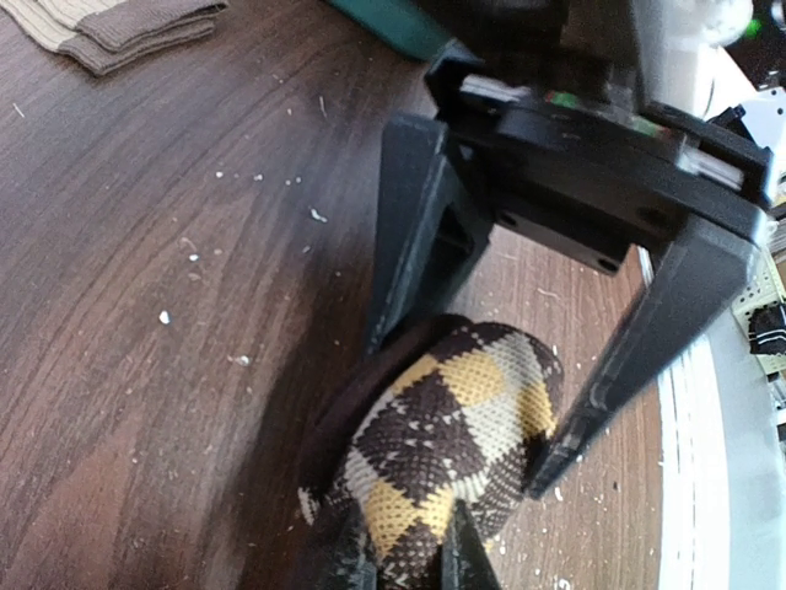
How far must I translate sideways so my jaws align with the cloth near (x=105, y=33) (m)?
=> left: 0.120 m
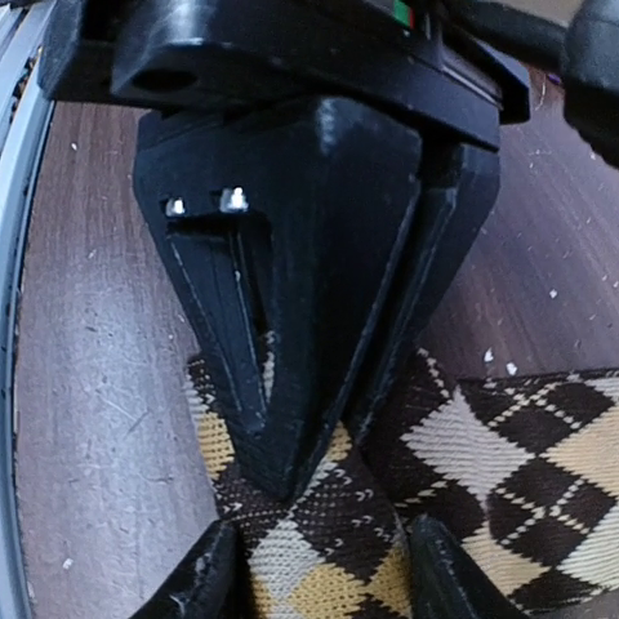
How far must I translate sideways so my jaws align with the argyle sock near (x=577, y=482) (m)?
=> right: 0.080 m
